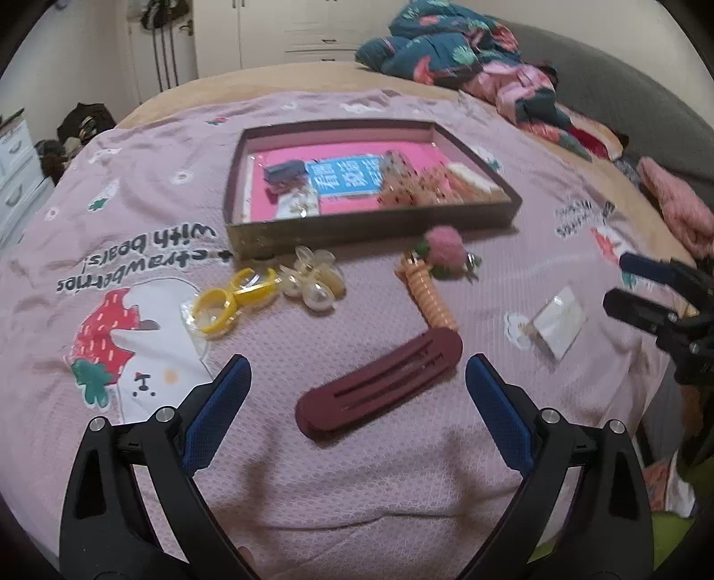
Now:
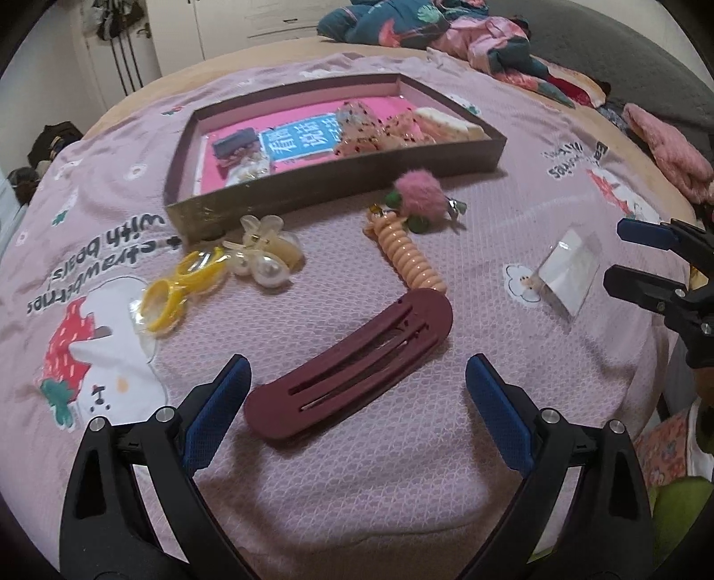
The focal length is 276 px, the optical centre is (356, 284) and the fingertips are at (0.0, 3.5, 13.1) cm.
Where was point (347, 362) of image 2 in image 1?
[377, 378]
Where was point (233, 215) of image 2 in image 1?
[287, 243]
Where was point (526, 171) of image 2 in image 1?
[536, 229]
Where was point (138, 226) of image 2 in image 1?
[188, 233]
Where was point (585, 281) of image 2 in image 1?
[573, 331]
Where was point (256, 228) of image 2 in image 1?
[310, 259]
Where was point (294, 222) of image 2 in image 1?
[337, 256]
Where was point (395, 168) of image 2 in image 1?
[426, 221]
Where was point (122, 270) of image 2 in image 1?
[170, 271]
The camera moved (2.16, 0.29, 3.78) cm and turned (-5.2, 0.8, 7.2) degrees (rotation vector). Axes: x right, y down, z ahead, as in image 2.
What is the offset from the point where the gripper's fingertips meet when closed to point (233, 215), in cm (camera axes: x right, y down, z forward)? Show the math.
In image 1: (287, 243)
Lens distortion: too large to triangulate
Estimated depth ≈ 17.8 cm
Right of the camera ≈ -8.8 cm
Down from the camera ≈ -4.9 cm
From the fingertips = (right, down, depth) - fingertips = (-8.8, -4.9, 17.8) - (0.0, 3.5, 13.1) = (-8.8, -8.4, 4.7) cm
Would closing now pinch that exact spot? no
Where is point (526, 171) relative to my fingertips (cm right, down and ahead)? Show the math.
In image 1: (536, 229)
Lens distortion: too large to triangulate
Estimated depth ≈ 23.7 cm
Right of the camera ≈ 18.3 cm
Down from the camera ≈ -12.1 cm
From the fingertips = (right, down, depth) - fingertips = (18.3, -12.1, 23.7) - (0.0, 3.5, 13.1) = (18.3, -15.6, 10.6) cm
Would closing now pinch that exact spot? no
